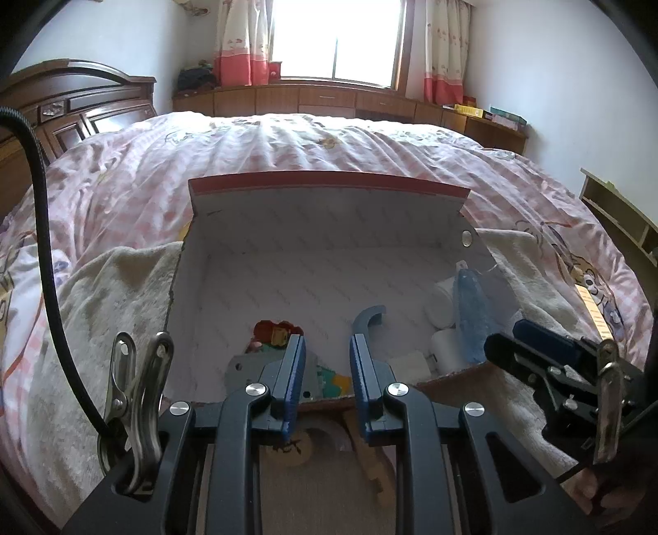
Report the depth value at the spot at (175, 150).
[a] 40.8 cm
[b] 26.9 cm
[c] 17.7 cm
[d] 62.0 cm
a
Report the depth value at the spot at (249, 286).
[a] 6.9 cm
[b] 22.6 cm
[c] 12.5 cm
b
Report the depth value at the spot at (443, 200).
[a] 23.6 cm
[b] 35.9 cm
a
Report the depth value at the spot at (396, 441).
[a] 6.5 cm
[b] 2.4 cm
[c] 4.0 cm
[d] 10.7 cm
a
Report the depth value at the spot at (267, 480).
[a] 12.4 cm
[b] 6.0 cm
a
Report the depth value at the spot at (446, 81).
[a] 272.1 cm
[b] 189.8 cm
b
